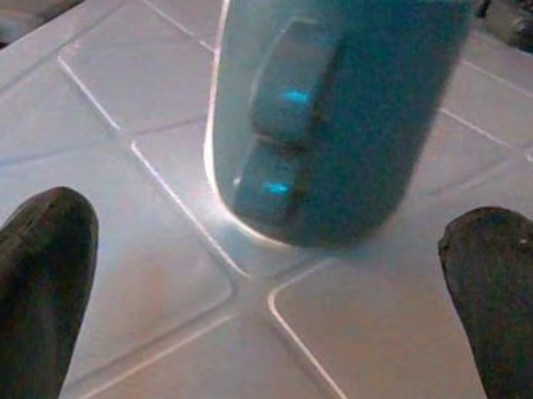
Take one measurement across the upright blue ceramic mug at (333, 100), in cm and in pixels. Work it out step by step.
Physical span ≈ 7.3 cm
Opposite edges: (215, 74), (432, 122)
Apparent span = sqrt((432 - 215)^2 + (122 - 74)^2) = 222 px
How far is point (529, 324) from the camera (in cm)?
7.5
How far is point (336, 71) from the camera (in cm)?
15.1
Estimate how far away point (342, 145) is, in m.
0.163
